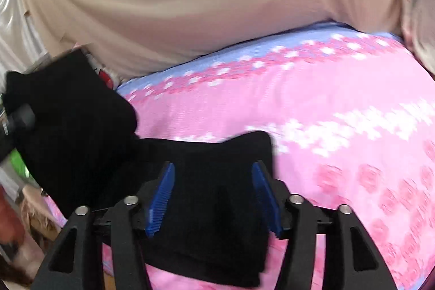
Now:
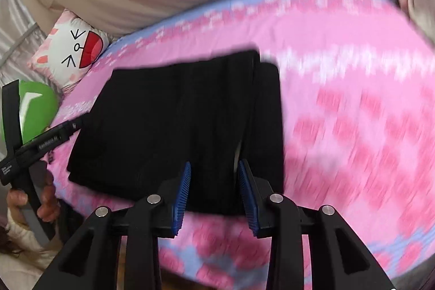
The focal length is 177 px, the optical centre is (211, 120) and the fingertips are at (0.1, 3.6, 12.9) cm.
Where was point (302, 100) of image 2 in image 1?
[302, 174]
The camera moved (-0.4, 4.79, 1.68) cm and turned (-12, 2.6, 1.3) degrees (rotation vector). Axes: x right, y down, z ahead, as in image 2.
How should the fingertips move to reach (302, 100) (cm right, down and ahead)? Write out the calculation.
Same point in image 1: (302, 174)
Lens distortion: too large to triangulate
Estimated depth ≈ 19.2 cm
Right of the camera ≈ 10.9 cm
Down from the camera ≈ -2.4 cm
Offset = (right, down, depth) - fingertips = (10.9, -2.4, 19.2) - (0.1, 3.6, 12.9) = (10.8, -6.0, 6.3) cm
Would closing now pinch that exact spot? no
